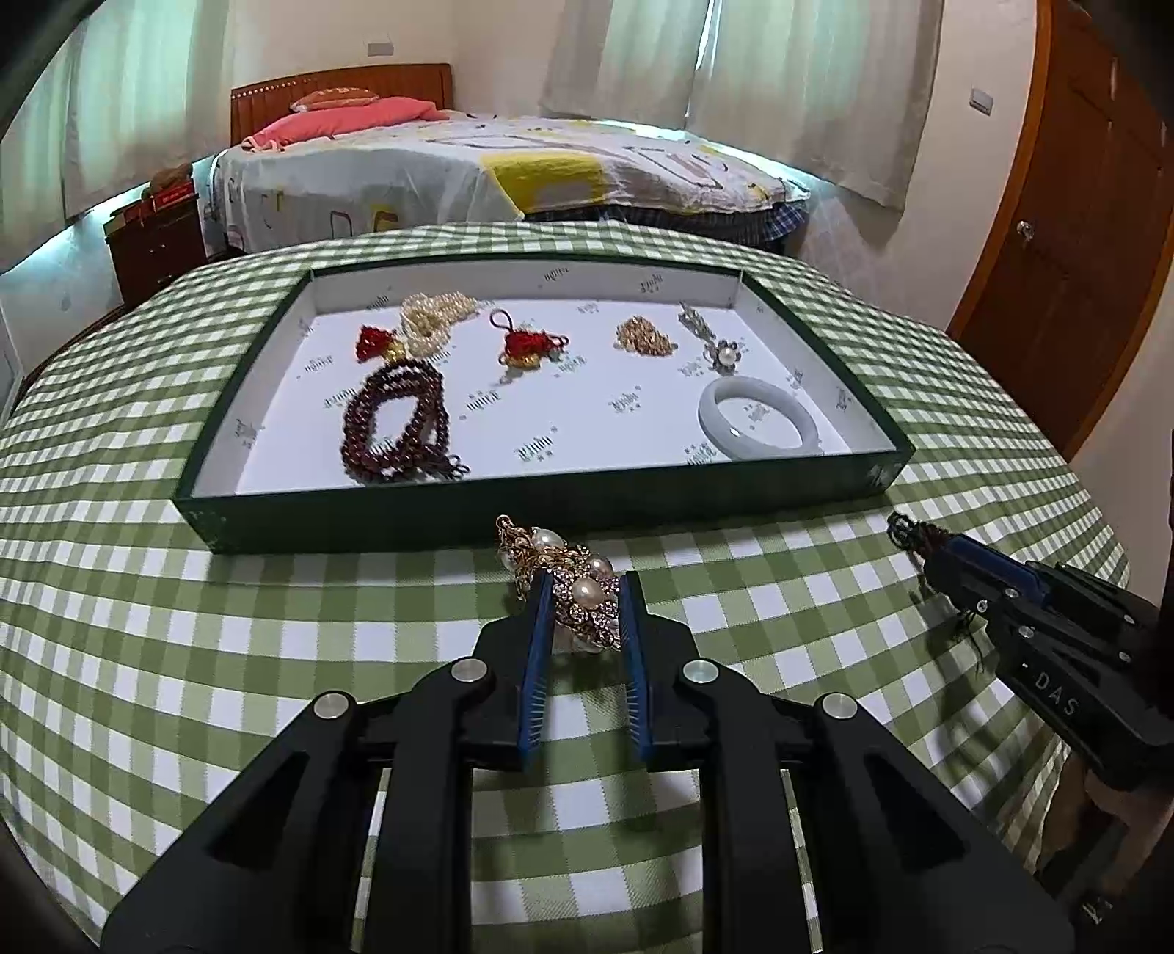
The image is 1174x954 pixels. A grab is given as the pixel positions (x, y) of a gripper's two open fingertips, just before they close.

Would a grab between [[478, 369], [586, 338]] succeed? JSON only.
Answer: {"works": true}

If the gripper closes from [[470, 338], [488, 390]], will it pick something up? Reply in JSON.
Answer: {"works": false, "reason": "misses"}

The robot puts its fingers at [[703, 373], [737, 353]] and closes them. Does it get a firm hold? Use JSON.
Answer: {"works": true}

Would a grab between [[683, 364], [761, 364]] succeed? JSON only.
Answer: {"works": true}

